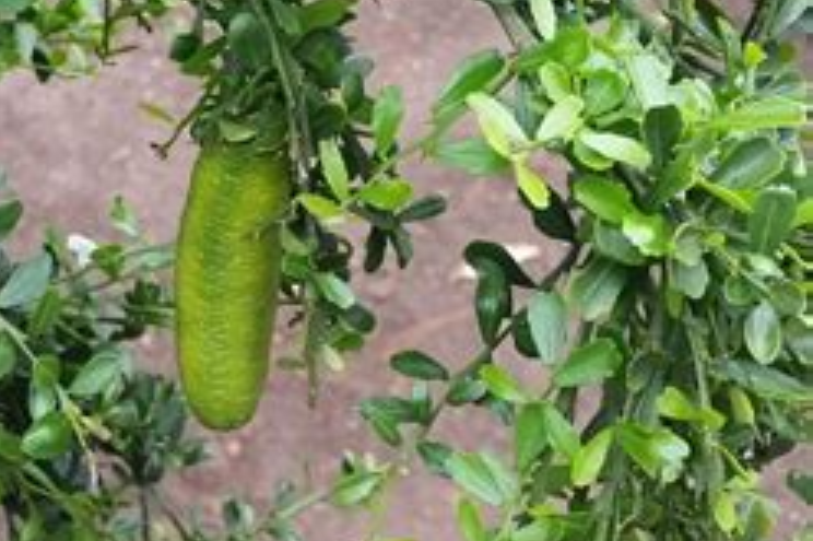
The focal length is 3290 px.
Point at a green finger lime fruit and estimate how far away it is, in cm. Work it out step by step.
Position in the image: (227, 280)
Opposite edges: (218, 427), (240, 145)
Size in the image = √((240 - 218)² + (427 - 145)²) = 283 px
Physical size ≈ 7.2 cm
Depth = focal length · physical size / size in the image = 3290 · 7.2 / 283 = 83.7 cm
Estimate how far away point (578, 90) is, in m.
0.739
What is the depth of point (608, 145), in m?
0.721
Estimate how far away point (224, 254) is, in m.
0.832
